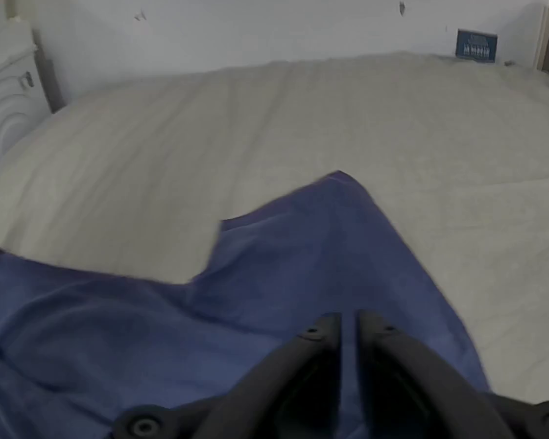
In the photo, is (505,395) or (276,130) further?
(276,130)

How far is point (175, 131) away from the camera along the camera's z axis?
493mm

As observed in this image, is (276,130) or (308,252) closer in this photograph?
(308,252)

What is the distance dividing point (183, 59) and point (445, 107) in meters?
0.934

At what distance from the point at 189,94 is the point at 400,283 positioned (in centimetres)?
67.5

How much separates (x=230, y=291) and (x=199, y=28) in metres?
0.980

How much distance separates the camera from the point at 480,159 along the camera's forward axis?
295mm

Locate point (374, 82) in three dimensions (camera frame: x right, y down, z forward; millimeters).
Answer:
(212, -306, 540)

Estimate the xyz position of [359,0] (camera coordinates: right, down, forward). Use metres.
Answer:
(0.230, -0.715, 0.688)

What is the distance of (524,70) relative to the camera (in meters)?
0.547

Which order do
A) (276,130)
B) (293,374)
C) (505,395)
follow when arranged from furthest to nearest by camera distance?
(276,130) > (505,395) > (293,374)

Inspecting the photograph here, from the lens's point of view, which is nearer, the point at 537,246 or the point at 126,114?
the point at 537,246

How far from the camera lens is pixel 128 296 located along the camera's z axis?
0.803 ft

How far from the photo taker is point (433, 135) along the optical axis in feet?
1.153

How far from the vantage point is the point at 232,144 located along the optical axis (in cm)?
41.7

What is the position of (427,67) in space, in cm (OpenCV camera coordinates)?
(40.0, -42.1, 60.2)

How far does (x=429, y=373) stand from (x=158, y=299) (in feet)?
0.772

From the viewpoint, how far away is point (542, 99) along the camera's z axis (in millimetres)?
391

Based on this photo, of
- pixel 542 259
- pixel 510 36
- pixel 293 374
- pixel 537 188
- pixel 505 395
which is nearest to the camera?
pixel 293 374

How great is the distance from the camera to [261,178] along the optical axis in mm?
343

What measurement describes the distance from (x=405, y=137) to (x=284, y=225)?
0.231 m

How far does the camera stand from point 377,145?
1.162 ft

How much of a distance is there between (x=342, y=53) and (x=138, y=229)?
86.1cm
